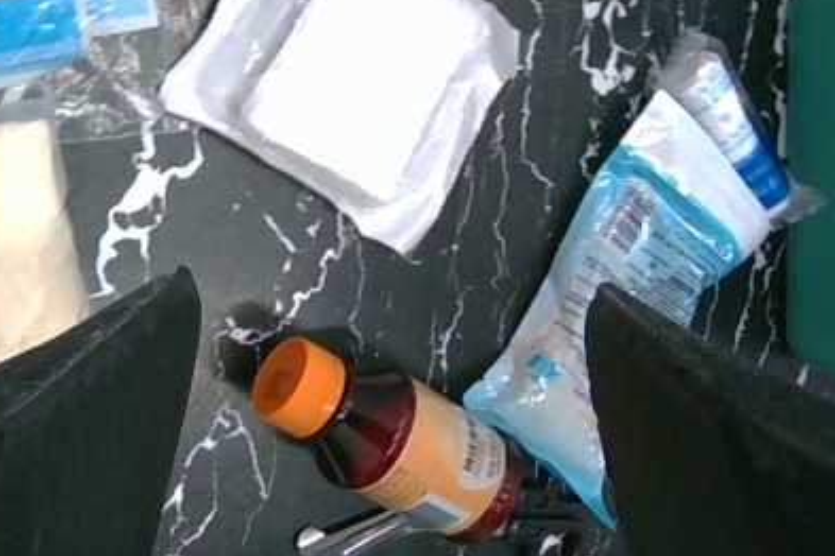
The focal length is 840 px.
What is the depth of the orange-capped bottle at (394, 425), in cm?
26.9
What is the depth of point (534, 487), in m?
0.36
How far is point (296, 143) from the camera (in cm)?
26.8
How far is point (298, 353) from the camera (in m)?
0.27
